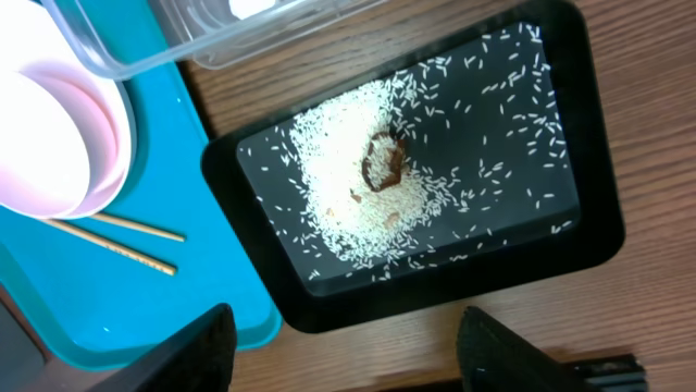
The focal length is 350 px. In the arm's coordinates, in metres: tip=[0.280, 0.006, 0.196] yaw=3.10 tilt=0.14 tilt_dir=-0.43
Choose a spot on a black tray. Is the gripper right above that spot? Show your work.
Black tray: pixel (523, 255)
Spot straight below the gripper: (377, 151)
Offset right in the picture: about 0.123 m
Offset up in the picture: about -0.084 m
Picture right, in the arm's axes = (cos(yaw), sin(yaw)) = (cos(3.10), sin(3.10)) = (-0.999, 0.042)
Picture up, in the arm's axes = (-sin(yaw), cos(yaw)) = (-0.042, -0.999)
Move = offset right * picture right + offset up * picture up = 0.123 * (-0.999, 0.042) + (-0.084) * (-0.042, -0.999) = (-0.119, 0.089) m
Target = tip + move = (0.280, 0.006) + (-0.119, 0.089) = (0.161, 0.095) m
Length of the move = sqrt((-0.119)^2 + 0.089^2) = 0.149 m
Lined up (within 0.02 m)? 0.149 >= 0.02, so no
